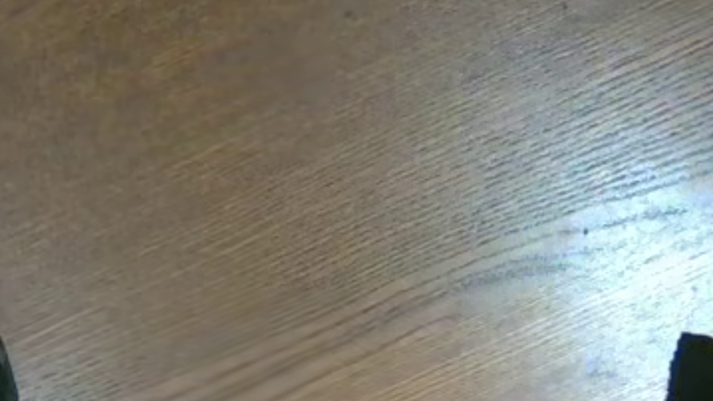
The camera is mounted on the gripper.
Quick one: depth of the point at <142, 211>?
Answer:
Maybe 22.0 centimeters.
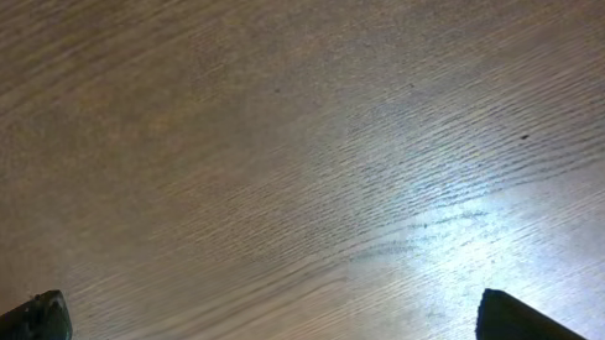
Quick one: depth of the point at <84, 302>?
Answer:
Maybe 22.4 centimeters.
